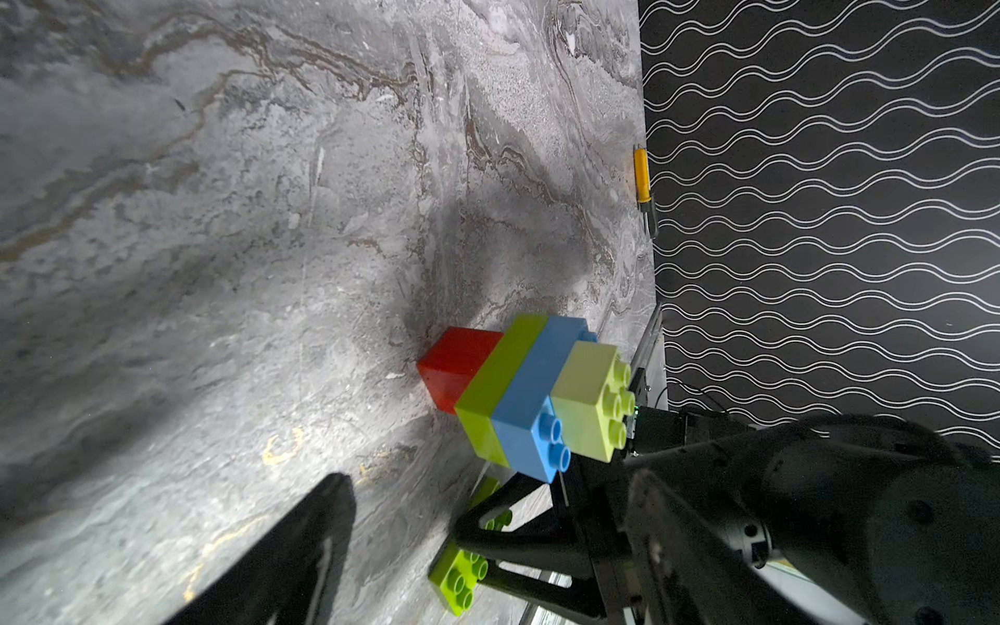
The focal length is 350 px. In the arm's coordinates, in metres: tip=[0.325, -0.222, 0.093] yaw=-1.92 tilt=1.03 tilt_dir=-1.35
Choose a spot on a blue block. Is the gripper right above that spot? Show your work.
Blue block: pixel (520, 394)
Where the gripper would land: (327, 428)
Gap right in the picture ≈ 0.048 m
Gap up in the picture ≈ 0.012 m
Picture right, in the arm's axes = (cos(yaw), sin(yaw)) = (cos(-1.92), sin(-1.92)) = (-0.342, -0.940)
Picture up, in the arm's axes = (-sin(yaw), cos(yaw)) = (0.940, -0.342)
Move = gap right * picture right + gap up * picture up = 0.048 * (-0.342, -0.940) + 0.012 * (0.940, -0.342) = (-0.005, -0.049) m
New position = tip + move = (0.325, -0.222) + (-0.005, -0.049) = (0.320, -0.271) m
Distance to move = sqrt((-0.005)^2 + (-0.049)^2) = 0.049 m
Lined up (within 0.02 m)? 0.049 >= 0.02, so no
